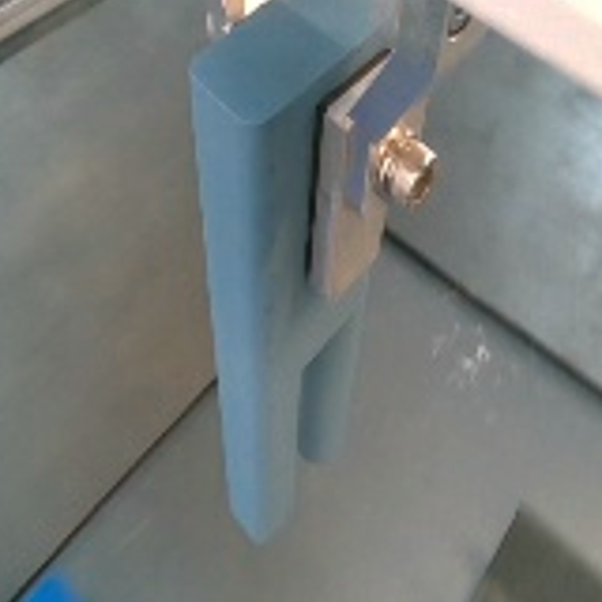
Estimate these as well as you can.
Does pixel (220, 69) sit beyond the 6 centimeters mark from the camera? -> Yes.
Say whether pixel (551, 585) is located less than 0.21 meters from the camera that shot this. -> No.
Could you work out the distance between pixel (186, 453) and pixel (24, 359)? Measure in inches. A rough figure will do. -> 5 inches.
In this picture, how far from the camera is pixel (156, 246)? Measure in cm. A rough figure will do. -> 41 centimeters.
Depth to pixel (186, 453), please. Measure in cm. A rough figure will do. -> 41 centimeters.
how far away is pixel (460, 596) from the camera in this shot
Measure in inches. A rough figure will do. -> 14 inches.
